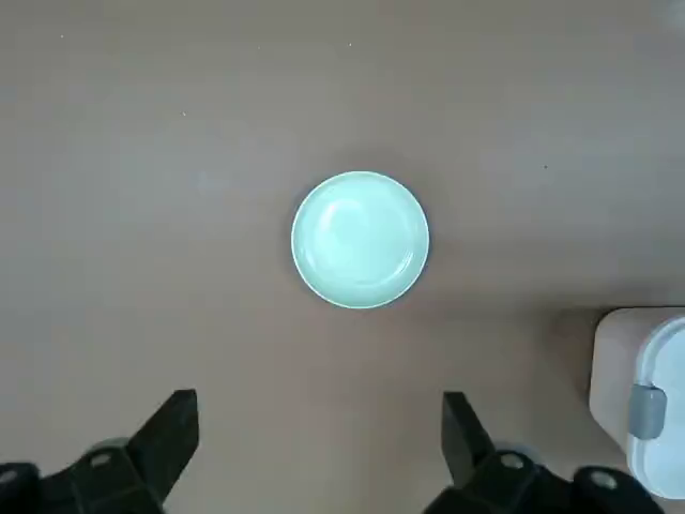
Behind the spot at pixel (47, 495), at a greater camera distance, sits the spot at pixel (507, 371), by 21.8 inches.
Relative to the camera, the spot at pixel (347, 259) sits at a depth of 24.3 inches.
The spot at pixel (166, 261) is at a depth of 24.7 inches.
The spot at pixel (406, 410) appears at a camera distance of 25.8 inches.
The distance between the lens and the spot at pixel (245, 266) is 24.7 inches.
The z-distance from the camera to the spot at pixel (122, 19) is 23.0 inches.
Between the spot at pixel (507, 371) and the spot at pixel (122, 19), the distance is 30.4 inches.
